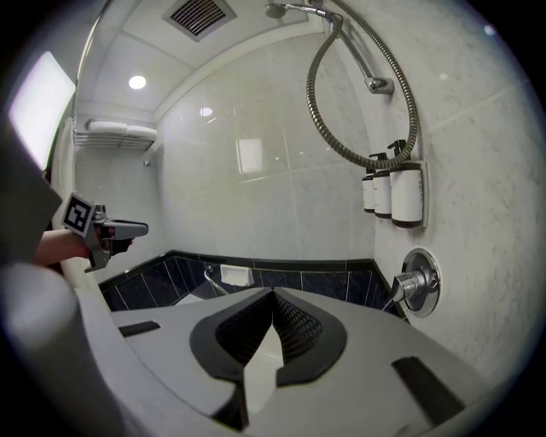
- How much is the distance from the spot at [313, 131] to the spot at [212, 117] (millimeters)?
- Straight line: 577 millimeters.
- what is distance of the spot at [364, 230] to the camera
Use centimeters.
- The depth is 47.1 centimeters.
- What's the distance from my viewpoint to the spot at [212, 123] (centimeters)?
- Approximately 58.2 centimeters.
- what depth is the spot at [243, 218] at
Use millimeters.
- 650 millimeters or so.
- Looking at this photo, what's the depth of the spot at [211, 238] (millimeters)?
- Close to 769 millimeters.
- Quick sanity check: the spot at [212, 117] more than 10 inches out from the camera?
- yep
